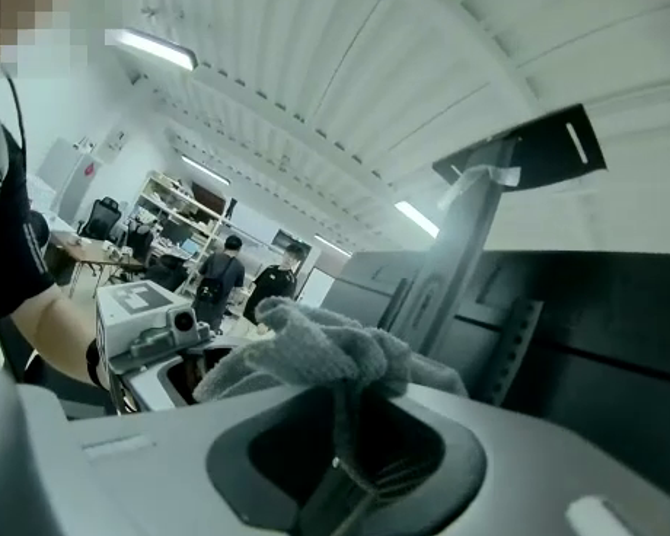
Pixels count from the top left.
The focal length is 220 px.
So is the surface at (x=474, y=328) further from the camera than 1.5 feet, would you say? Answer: Nope.
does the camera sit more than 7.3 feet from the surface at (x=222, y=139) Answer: Yep.
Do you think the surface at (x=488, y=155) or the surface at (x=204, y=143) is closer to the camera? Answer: surface at (x=488, y=155)
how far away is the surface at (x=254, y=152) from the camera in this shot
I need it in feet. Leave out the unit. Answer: 11.0
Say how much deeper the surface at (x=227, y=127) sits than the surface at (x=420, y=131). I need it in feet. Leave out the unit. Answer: 4.6
